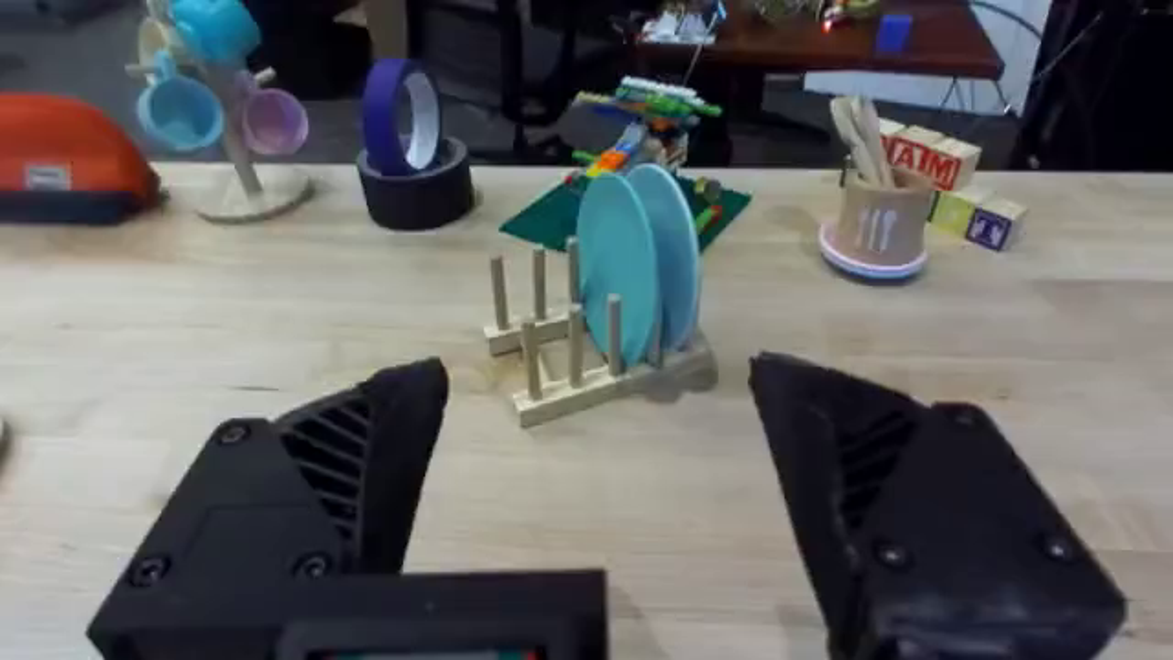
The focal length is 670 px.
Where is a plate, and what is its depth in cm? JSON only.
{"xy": [616, 244], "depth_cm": 38.9}
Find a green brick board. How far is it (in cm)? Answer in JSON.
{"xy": [539, 226], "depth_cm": 56.3}
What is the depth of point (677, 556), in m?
0.324
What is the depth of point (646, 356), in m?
0.405
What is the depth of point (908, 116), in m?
2.729
